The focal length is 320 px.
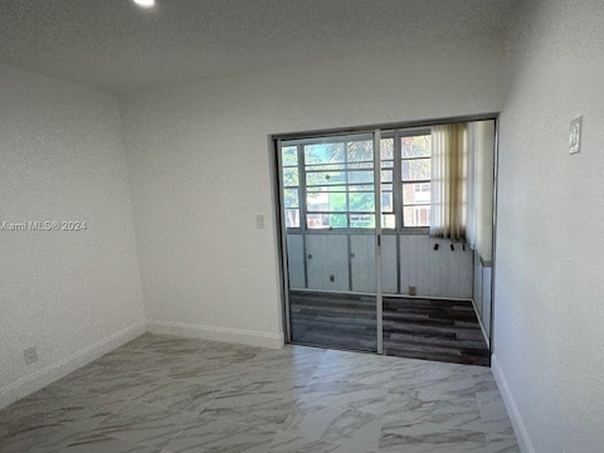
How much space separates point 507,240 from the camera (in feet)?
6.77

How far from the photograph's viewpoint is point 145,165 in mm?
3306

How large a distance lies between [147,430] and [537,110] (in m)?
2.87

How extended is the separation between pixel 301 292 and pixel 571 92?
315 centimetres

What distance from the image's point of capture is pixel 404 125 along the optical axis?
247cm

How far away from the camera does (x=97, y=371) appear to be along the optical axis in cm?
290

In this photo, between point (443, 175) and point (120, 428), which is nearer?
point (120, 428)

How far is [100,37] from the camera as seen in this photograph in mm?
2152

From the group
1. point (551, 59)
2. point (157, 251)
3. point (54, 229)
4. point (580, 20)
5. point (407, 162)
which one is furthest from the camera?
point (407, 162)

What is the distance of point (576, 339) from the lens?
1.07m

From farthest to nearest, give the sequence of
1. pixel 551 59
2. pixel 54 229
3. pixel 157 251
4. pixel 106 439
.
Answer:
pixel 157 251 → pixel 54 229 → pixel 106 439 → pixel 551 59

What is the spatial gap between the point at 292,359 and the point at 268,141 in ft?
6.31

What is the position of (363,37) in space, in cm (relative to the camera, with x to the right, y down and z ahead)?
(42, -128, 215)

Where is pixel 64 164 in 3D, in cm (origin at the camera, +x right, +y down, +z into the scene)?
(-197, -52, 288)

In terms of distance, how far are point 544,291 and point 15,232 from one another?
342 centimetres

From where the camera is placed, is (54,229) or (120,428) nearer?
(120,428)

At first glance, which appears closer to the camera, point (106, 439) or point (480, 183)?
point (106, 439)

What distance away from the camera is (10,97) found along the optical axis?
2.54 m

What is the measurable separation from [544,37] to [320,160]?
7.08 ft

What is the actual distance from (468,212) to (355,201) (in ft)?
4.91

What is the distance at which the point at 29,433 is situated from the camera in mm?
2210

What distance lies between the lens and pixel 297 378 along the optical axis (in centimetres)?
258

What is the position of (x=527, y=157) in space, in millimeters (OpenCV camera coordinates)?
(1199, -364, 1613)
